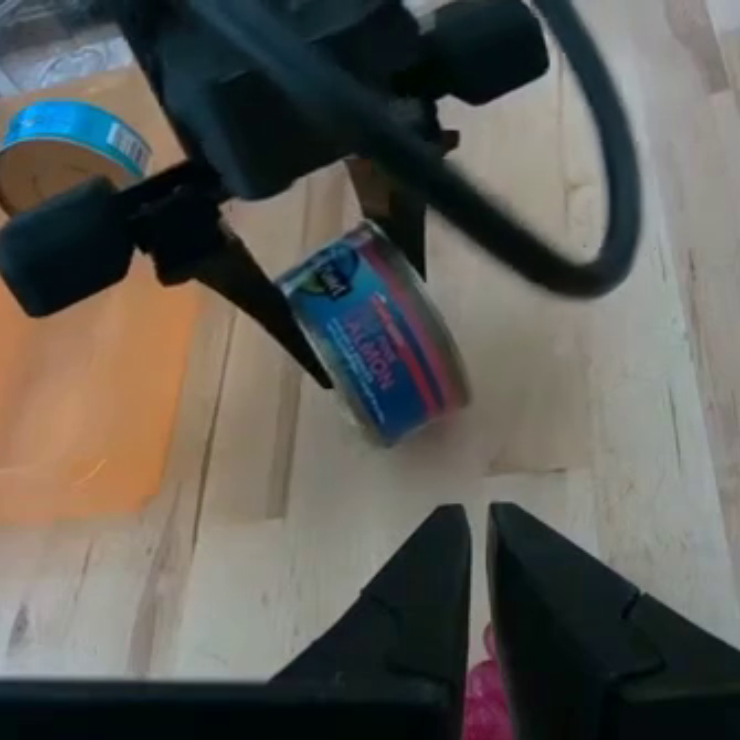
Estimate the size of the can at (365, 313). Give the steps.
Actual size ≈ 7.4 cm
Opposite edges: (328, 246), (428, 423)
Size in the image = √((428 - 328)² + (423 - 246)²) = 203 px
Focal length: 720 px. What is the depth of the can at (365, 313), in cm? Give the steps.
Distance from the camera = focal length · actual size / size in the image = 720 · 7.4 / 203 = 26.2 cm
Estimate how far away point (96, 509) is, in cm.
32.8
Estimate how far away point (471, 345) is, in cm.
33.1
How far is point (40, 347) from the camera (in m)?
0.408
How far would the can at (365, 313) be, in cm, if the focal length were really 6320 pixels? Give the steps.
Distance from the camera = focal length · actual size / size in the image = 6320 · 7.4 / 203 = 230.4 cm
